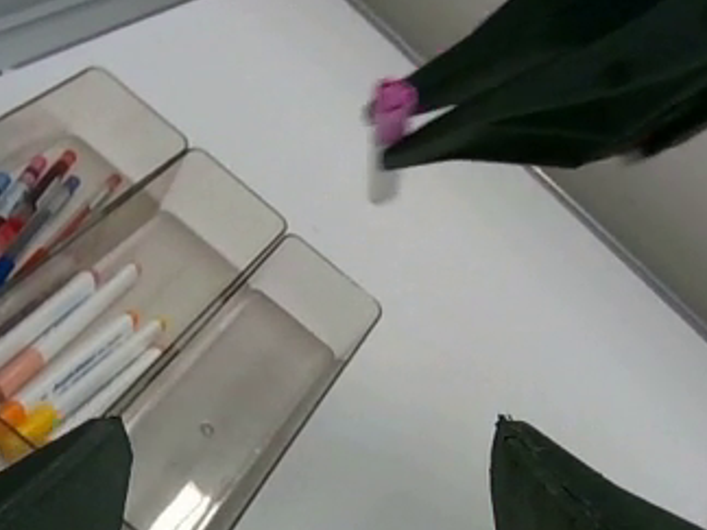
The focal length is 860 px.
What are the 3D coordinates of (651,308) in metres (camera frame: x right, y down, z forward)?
(0.279, 0.042, 0.805)

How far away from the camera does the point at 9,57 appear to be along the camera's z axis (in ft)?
1.986

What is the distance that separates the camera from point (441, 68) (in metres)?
0.282

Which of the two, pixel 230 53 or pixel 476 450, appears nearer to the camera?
pixel 476 450

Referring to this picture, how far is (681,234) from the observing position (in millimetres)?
895

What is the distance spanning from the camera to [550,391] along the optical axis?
66.3 centimetres

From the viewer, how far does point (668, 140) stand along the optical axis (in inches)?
11.69

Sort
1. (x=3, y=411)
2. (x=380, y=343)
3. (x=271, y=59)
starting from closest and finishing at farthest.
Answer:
1. (x=3, y=411)
2. (x=380, y=343)
3. (x=271, y=59)

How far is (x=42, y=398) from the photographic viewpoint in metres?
0.445

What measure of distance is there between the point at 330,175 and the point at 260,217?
0.155m

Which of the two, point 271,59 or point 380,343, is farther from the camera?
point 271,59

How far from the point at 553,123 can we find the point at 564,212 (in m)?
0.554

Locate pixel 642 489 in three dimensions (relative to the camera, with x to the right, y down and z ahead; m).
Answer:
(0.223, 0.174, 0.651)

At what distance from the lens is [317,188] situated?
0.669 m

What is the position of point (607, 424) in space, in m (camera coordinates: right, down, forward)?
(0.202, 0.127, 0.675)

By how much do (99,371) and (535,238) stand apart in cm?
43.7

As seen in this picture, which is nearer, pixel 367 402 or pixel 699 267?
pixel 367 402

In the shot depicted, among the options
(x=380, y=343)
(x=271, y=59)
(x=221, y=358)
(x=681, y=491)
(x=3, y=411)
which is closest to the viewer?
(x=3, y=411)

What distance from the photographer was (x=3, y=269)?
1.551 ft

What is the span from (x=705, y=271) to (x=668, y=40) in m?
0.719

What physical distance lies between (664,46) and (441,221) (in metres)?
0.480

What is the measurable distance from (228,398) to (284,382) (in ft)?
0.141

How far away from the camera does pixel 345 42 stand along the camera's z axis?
810 millimetres
